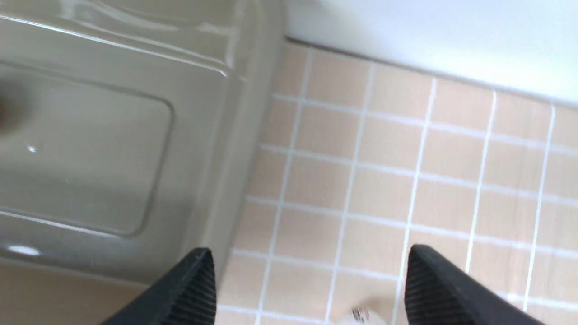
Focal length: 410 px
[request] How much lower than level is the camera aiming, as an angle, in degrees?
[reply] 84
